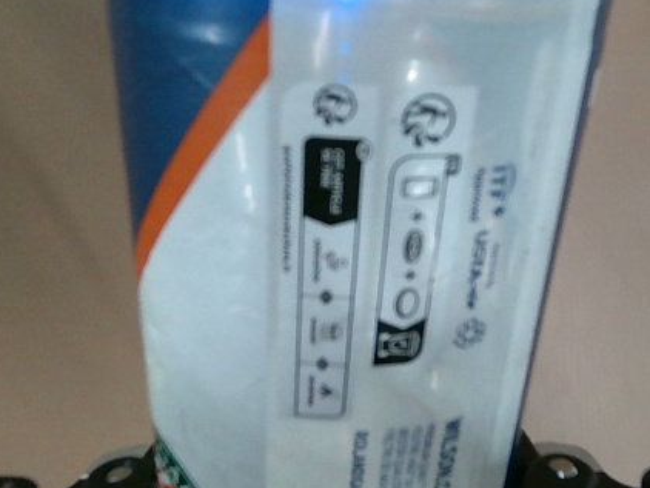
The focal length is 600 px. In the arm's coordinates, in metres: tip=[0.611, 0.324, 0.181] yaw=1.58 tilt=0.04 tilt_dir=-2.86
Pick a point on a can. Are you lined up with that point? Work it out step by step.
Can: pixel (358, 45)
Where the gripper would land: (369, 265)
Gap right in the image ≈ 0.009 m
Gap up in the image ≈ 0.084 m
Image right, in the arm's axes = (cos(yaw), sin(yaw)) = (cos(1.58), sin(1.58)) = (-0.009, 1.000)
Image up, in the arm's axes = (-sin(yaw), cos(yaw)) = (-1.000, -0.009)
Move = gap right · image right + gap up · image up = 0.009 · (-0.009, 1.000) + 0.084 · (-1.000, -0.009) = (-0.084, 0.008) m
Target = tip + move = (0.611, 0.324) + (-0.084, 0.008) = (0.527, 0.332) m
Distance to move = √((-0.084)² + 0.008²) = 0.084 m
Lined up (within 0.02 m)? 0.084 ≥ 0.02, so no
